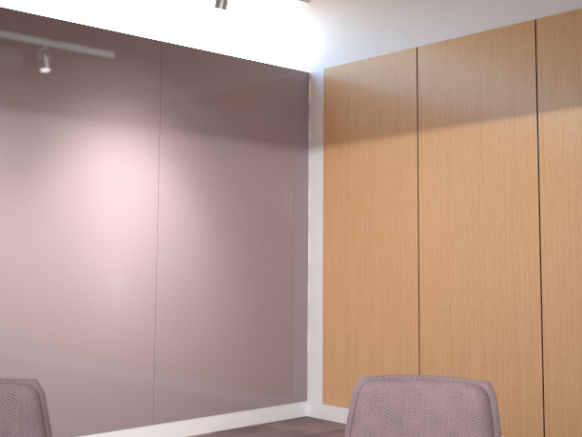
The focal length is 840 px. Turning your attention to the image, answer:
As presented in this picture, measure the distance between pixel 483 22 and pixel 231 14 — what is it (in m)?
2.37

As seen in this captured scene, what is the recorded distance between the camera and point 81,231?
607 centimetres

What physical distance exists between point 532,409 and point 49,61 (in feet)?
13.5

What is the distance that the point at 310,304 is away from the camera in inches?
294

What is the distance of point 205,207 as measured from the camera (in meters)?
6.79

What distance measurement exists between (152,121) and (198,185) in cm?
63

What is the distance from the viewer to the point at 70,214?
19.8ft

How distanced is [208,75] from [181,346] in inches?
85.0

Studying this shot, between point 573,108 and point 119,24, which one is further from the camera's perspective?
point 119,24

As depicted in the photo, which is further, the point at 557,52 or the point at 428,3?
the point at 428,3

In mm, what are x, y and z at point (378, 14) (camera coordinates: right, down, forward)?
(728, -1704, 6965)

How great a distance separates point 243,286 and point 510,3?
3071mm

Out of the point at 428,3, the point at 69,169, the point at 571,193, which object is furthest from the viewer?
the point at 428,3

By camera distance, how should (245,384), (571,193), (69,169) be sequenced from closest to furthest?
(571,193) < (69,169) < (245,384)

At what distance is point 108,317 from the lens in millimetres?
6198

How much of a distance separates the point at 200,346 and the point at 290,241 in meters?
1.25

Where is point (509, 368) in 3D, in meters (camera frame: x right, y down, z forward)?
(1.53, 1.05, 5.88)

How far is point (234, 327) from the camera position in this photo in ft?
22.8

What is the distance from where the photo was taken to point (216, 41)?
732cm

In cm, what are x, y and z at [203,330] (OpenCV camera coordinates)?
(-68, 88, 674)

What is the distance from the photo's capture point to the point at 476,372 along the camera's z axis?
6.09 m

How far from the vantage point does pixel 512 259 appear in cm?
589

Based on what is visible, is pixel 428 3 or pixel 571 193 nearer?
pixel 571 193
